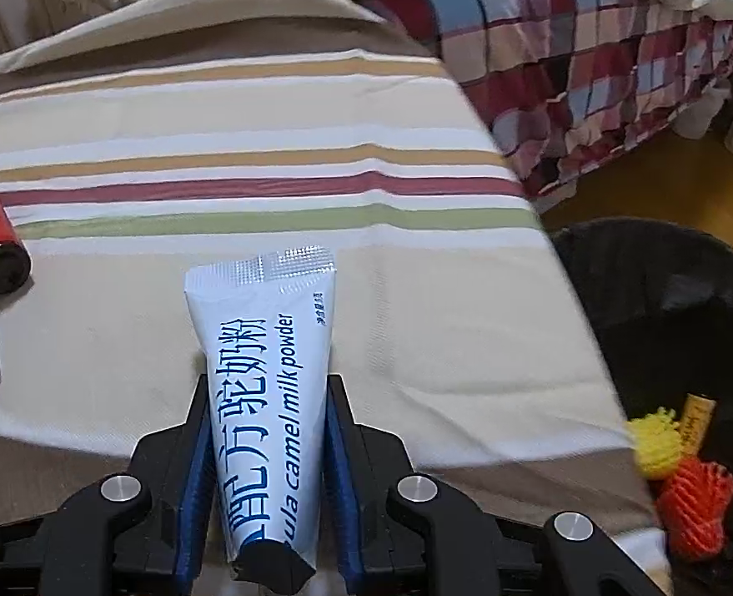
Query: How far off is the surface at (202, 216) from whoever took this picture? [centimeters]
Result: About 19.5 cm.
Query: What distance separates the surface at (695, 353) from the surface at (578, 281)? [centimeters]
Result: About 11.8 cm.
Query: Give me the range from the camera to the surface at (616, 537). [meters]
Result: About 0.122 m.
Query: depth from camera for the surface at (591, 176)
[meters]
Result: About 1.242 m.
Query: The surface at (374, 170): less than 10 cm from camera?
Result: Nope.
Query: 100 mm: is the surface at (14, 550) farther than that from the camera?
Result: Nope.
